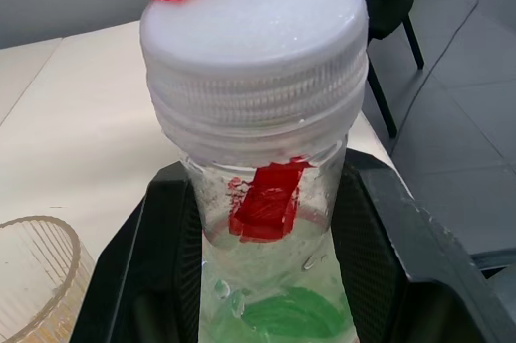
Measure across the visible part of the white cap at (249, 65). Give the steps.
True size ≈ 3.4 cm
Opposite edges: (148, 78), (365, 51)
Size in the image = sqrt((365 - 148)^2 + (78 - 51)^2) = 219 px
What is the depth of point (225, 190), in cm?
6.8
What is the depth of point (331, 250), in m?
0.087
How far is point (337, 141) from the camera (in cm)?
6.5
